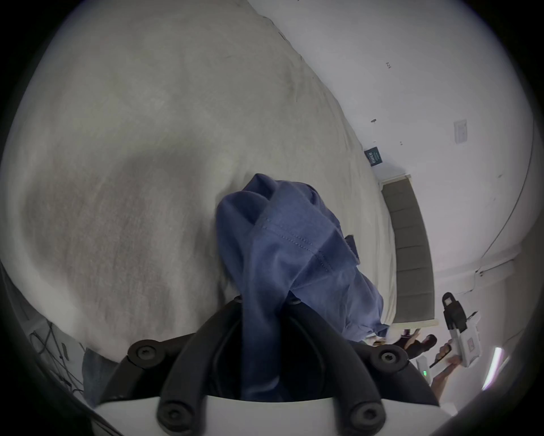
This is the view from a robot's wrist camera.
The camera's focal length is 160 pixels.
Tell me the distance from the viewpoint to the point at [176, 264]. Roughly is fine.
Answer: Somewhere near 3 in.
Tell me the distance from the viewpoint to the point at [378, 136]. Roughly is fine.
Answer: Somewhere near 37 in.
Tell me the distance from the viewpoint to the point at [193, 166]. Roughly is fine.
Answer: Somewhere near 3 in.
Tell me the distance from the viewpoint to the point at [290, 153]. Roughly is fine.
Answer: Somewhere near 7 in.
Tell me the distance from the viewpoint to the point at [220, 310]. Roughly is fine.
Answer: Somewhere near 3 in.
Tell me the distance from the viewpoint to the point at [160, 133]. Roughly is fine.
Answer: Somewhere near 3 in.
